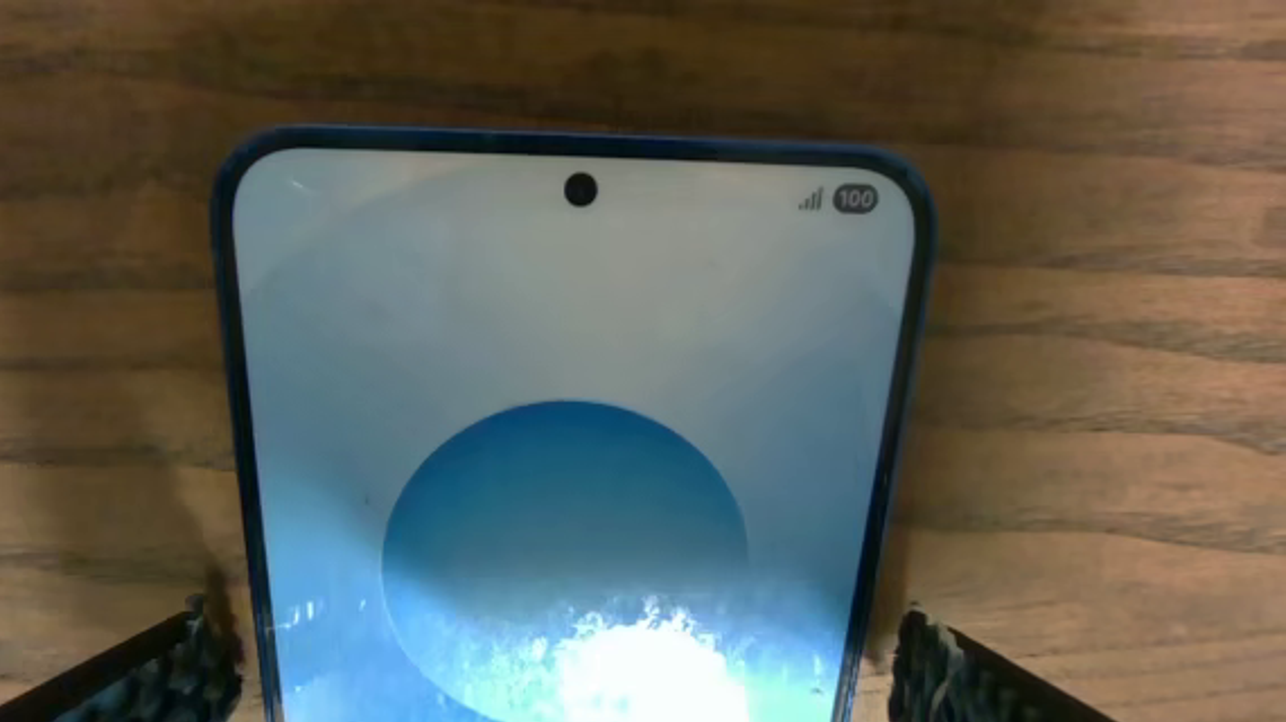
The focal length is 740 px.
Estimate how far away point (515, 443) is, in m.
0.08
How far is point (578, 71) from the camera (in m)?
0.08
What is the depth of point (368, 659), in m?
0.09
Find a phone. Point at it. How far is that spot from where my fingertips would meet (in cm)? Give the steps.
Where the fingertips would meet: at (562, 665), depth ≈ 9.5 cm
Phone: at (571, 328), depth ≈ 7.8 cm
Forward = object depth − fingertip depth = 7.8 − 9.5 = -1.7 cm
Right of the fingertips ≈ 0.1 cm
Down from the fingertips ≈ -4.2 cm
Straight-line distance = √(forward² + right² + down²) = √((-1.7)² + 0.1² + (-4.2)²) = 4.5 cm
